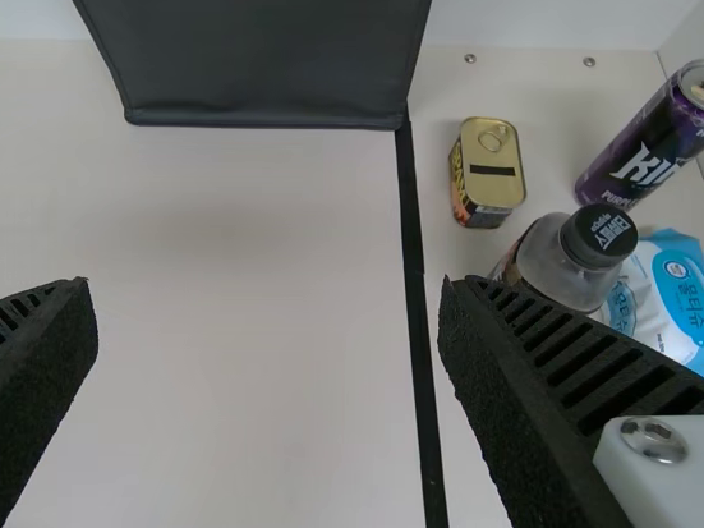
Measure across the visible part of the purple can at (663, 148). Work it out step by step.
Real size: about 5.6 cm
Endpoints: (632, 119), (683, 166)
Size in the image = sqrt((683 - 632)^2 + (166 - 119)^2) = 69 px
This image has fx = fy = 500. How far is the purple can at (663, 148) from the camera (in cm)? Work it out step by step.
Depth = focal length * real size / size in the image = 500 * 5.6 / 69 = 40.6 cm
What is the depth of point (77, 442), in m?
0.408
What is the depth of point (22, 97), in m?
0.556
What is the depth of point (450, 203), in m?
0.507
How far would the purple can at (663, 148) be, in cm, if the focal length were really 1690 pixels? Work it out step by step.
Depth = focal length * real size / size in the image = 1690 * 5.6 / 69 = 137.2 cm
